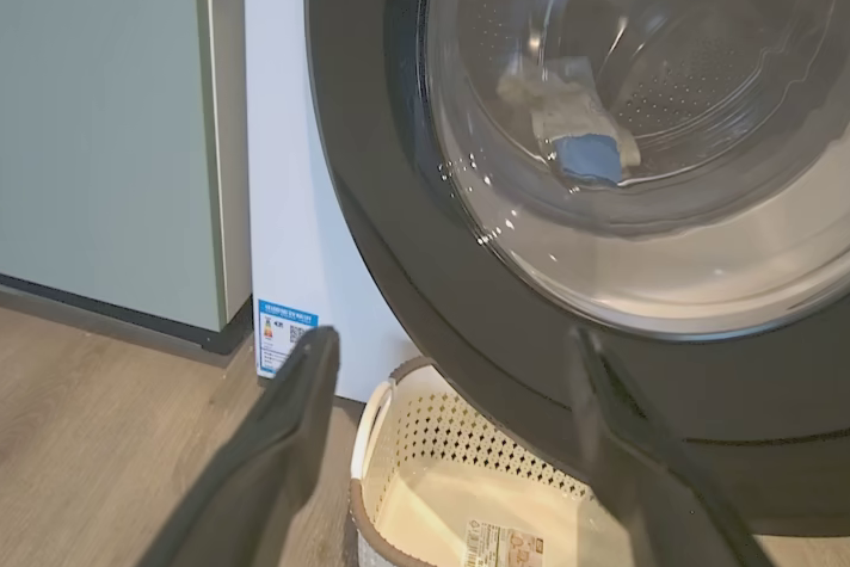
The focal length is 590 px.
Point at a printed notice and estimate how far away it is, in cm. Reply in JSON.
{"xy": [502, 554], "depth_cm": 57.7}
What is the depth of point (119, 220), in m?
0.582
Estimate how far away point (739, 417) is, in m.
0.303
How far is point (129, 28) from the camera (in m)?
0.460
